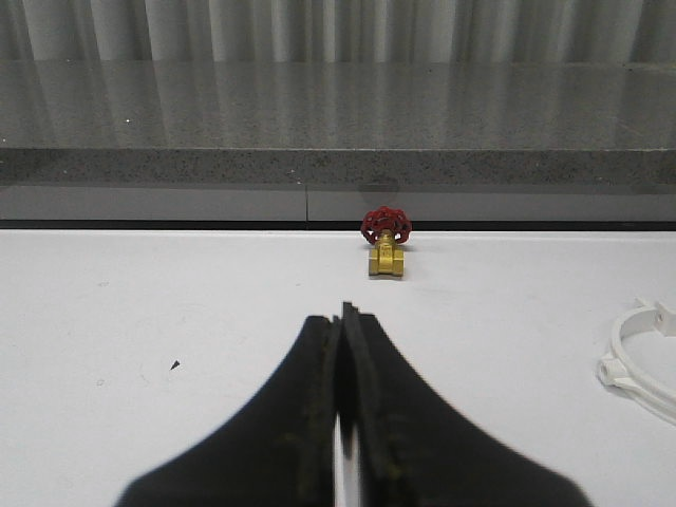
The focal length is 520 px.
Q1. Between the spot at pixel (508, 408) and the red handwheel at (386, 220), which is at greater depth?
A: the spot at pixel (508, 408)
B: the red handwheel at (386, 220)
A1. B

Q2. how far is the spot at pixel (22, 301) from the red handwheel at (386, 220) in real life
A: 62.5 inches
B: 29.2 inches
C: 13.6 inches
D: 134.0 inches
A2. C

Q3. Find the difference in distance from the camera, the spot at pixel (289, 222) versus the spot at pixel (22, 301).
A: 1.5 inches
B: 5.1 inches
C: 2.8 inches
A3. B

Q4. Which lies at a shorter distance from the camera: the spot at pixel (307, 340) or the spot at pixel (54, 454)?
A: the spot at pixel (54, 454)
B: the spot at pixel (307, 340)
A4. B

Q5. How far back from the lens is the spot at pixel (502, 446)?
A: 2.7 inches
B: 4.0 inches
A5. A

